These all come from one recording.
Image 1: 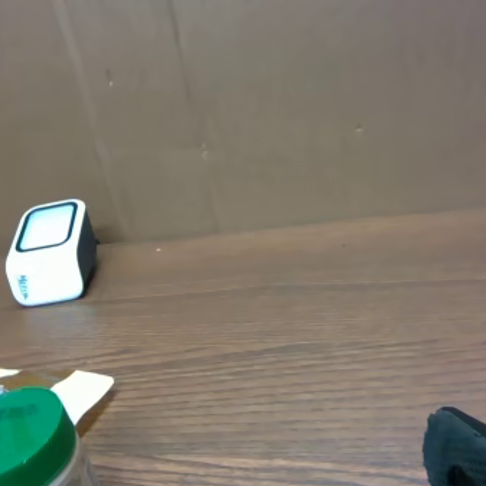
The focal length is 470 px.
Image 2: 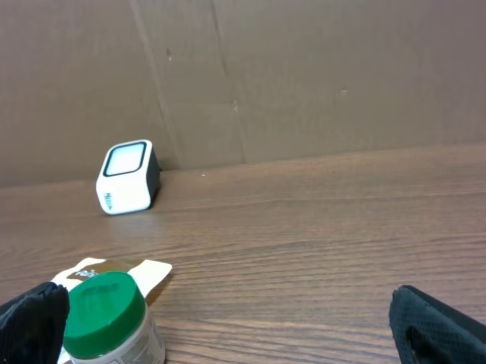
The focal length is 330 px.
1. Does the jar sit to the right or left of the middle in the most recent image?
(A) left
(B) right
(A)
